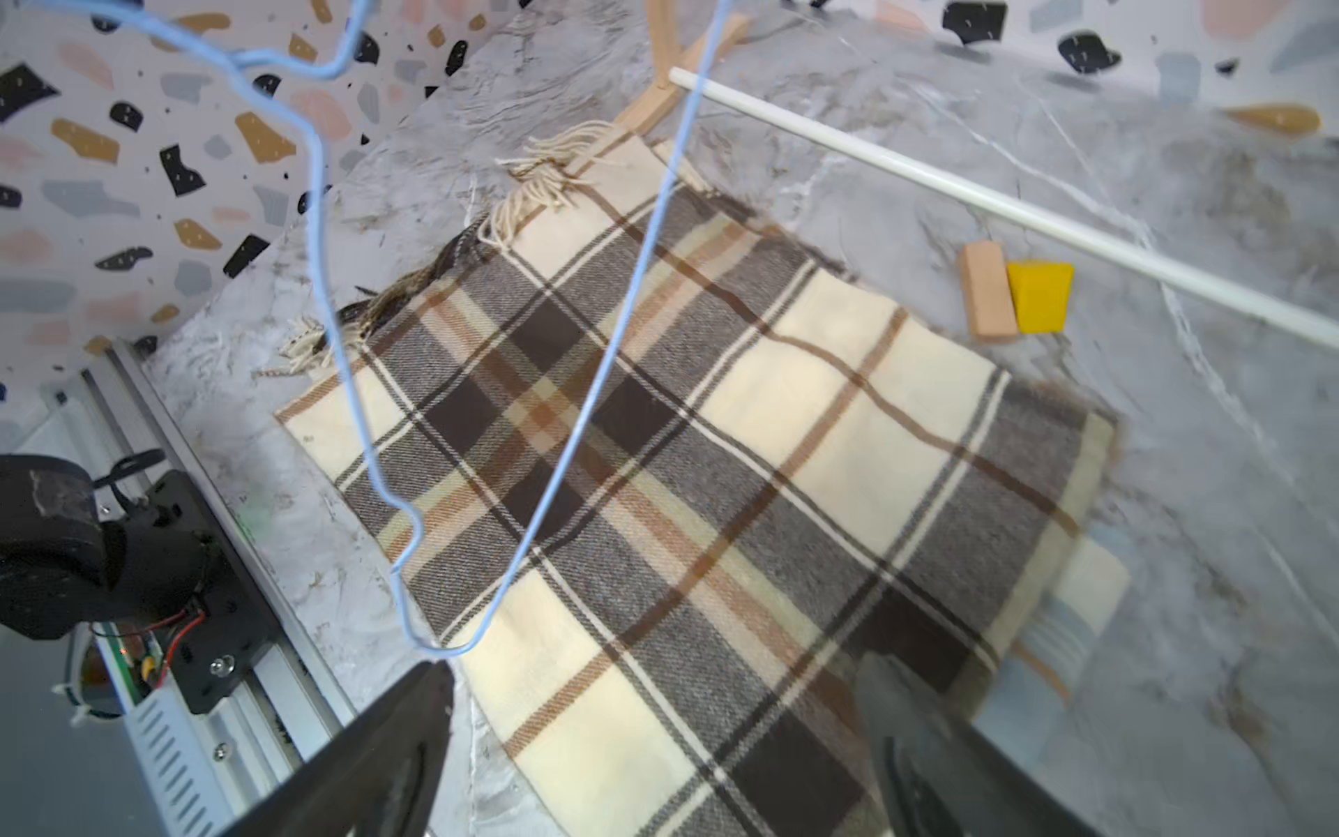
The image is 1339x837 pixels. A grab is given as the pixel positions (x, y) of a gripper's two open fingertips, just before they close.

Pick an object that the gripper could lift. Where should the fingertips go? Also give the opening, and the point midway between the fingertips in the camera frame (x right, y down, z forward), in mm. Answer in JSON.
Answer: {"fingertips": [[949, 294], [1073, 291]], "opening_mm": 78, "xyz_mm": [248, -81, 332]}

